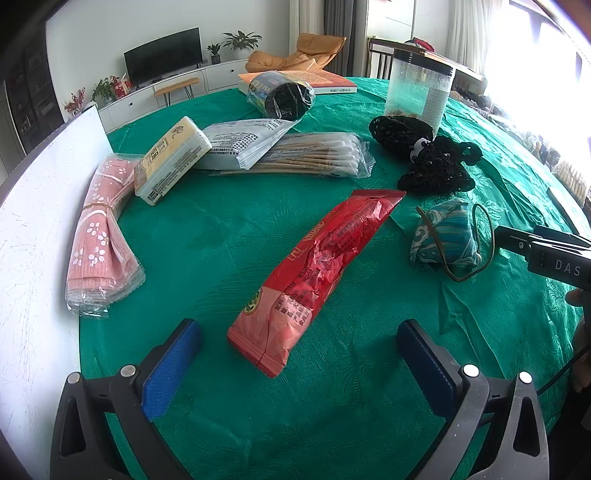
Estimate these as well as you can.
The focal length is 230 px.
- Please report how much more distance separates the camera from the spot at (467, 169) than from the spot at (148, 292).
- 0.095 meters farther.
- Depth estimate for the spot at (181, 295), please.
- It's roughly 0.121 meters from the lens.
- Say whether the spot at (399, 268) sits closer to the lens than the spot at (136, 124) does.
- yes
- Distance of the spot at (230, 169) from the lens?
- 0.183 meters, roughly.
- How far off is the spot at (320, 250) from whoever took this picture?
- Somewhere near 0.109 meters.
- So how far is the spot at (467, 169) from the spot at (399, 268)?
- Roughly 0.200 meters in a straight line.
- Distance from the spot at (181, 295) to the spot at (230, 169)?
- About 0.112 meters.
